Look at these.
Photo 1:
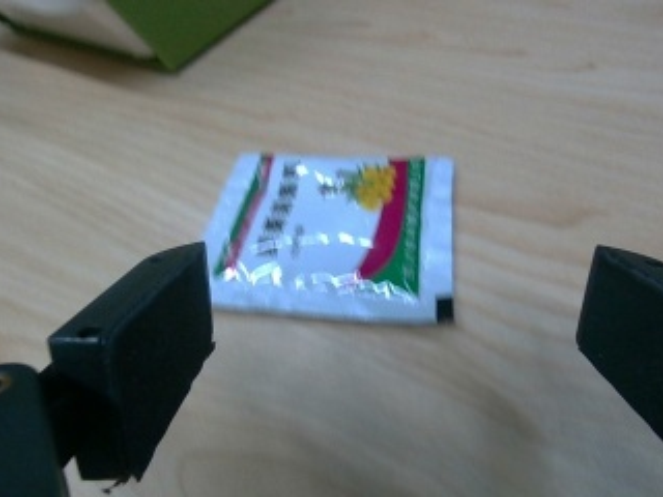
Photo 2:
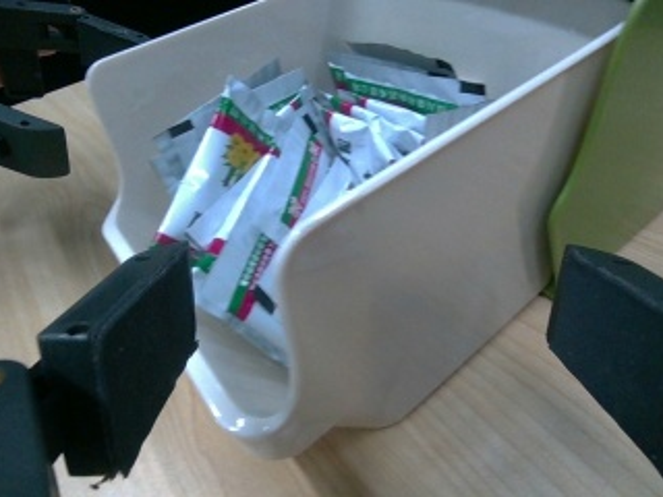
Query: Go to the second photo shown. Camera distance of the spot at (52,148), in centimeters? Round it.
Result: 17 centimetres
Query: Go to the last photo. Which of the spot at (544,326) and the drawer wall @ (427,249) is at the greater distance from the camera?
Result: the spot at (544,326)
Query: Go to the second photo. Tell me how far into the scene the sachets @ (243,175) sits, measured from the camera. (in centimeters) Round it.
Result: 17 centimetres
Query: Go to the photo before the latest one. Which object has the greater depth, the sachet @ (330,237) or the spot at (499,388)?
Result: the sachet @ (330,237)
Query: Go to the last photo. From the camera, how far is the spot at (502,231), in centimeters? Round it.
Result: 14 centimetres
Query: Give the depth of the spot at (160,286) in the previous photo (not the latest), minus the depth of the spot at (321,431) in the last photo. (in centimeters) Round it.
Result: -5 centimetres
